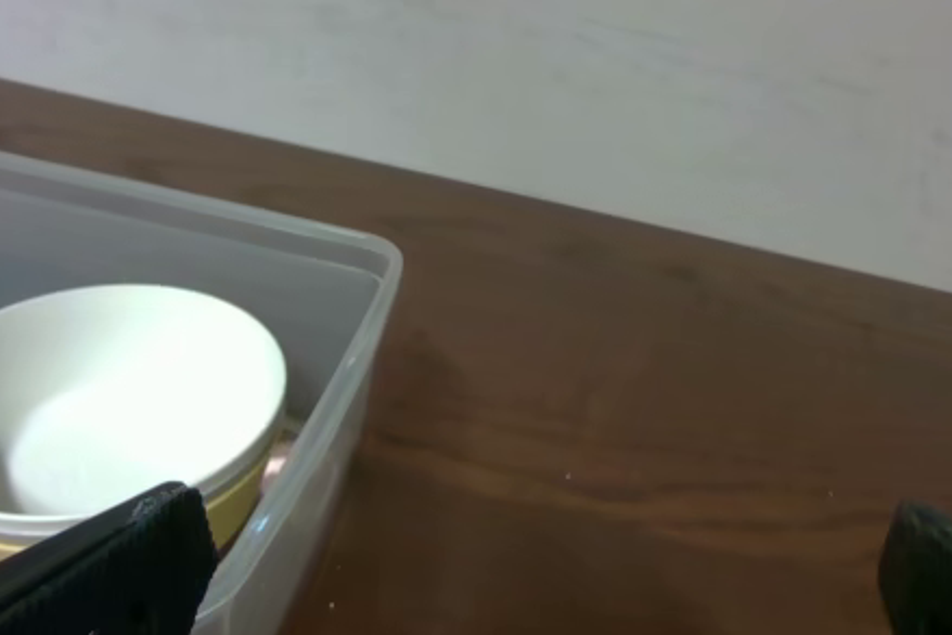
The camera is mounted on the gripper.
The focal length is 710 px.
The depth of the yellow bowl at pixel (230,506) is 8.9 inches.
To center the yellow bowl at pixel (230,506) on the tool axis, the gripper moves 3.9 inches left and 3.3 inches down.
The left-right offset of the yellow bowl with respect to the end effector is 3.9 inches left.
